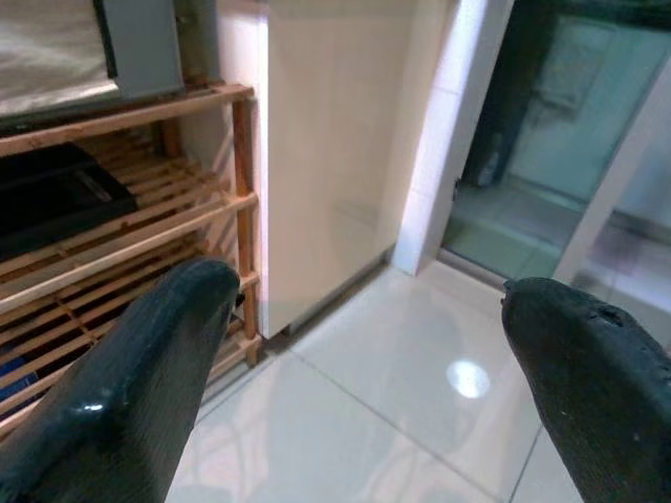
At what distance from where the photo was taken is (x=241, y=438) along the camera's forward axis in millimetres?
840

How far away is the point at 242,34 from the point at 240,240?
0.347 meters

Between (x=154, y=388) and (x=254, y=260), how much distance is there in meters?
0.767

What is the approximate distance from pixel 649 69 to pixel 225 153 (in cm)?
86.9

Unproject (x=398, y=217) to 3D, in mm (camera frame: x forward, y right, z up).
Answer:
(1170, 183, 80)

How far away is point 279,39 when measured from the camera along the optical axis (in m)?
0.603

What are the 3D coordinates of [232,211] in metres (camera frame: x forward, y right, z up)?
(0.719, -0.171, 0.060)

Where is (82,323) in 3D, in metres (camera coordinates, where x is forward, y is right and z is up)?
(0.693, -0.414, -0.128)

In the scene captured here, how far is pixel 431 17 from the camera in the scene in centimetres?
86.8

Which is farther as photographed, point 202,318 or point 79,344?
point 79,344

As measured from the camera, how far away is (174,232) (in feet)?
2.153

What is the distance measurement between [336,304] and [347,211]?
0.980 feet

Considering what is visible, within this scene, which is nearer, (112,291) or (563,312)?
(563,312)

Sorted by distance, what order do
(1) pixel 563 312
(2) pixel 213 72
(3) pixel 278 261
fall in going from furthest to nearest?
(3) pixel 278 261, (2) pixel 213 72, (1) pixel 563 312

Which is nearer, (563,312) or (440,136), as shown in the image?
(563,312)

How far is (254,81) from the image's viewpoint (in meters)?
0.616

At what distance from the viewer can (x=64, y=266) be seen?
22.40 inches

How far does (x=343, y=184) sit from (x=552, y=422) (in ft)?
2.700

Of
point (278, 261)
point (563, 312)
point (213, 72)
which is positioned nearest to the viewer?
point (563, 312)

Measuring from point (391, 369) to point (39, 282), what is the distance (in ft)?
2.362

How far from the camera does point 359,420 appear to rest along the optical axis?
0.882m

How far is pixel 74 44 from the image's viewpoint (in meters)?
0.454

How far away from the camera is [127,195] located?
0.670m
